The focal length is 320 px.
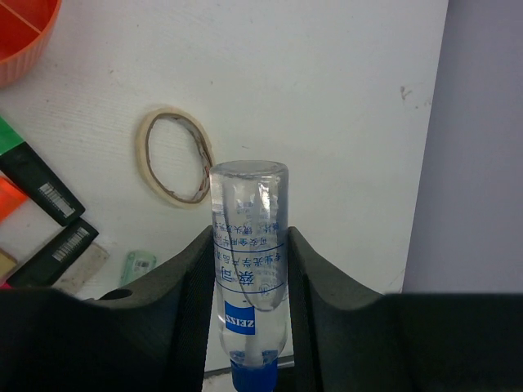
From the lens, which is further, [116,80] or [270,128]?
[270,128]

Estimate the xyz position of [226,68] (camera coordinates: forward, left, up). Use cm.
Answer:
(36.1, 4.6, 14.7)

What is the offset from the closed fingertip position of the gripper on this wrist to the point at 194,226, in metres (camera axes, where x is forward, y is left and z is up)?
(0.207, 0.072, -0.006)

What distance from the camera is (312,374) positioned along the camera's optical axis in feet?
0.253

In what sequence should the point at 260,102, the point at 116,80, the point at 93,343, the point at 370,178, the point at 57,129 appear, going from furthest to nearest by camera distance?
the point at 370,178 → the point at 260,102 → the point at 116,80 → the point at 57,129 → the point at 93,343

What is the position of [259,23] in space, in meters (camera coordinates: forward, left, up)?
(0.382, 0.009, 0.211)

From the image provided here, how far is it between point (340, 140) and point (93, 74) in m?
0.335

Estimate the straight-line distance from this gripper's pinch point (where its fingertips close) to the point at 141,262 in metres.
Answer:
0.205

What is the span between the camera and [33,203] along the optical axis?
0.878 feet

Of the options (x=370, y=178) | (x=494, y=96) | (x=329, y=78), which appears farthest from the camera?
(x=494, y=96)

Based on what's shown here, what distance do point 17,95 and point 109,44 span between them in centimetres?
9.0

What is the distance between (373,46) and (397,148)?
17.6 centimetres

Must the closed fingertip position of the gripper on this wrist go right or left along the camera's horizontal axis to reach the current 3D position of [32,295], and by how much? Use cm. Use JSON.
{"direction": "left", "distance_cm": 1.8}

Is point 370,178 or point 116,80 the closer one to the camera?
point 116,80

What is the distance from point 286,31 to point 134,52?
0.650ft

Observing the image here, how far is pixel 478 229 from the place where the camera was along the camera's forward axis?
0.564 metres

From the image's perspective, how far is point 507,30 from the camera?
22.49 inches

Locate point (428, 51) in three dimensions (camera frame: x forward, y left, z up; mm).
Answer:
(600, -308, 281)

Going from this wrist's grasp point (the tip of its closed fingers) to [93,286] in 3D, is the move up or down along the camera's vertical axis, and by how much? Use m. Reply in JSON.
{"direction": "down", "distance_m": 0.059}

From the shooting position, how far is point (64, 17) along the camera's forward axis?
0.884 feet

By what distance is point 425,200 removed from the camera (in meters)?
0.644

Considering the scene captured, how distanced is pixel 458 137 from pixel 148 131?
1.894ft

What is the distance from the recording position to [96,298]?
30.2 cm

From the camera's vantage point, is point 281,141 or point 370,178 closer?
point 281,141

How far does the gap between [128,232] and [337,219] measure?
0.994ft

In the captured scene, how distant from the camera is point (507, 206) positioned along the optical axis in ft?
1.757

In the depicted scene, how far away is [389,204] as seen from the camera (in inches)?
22.35
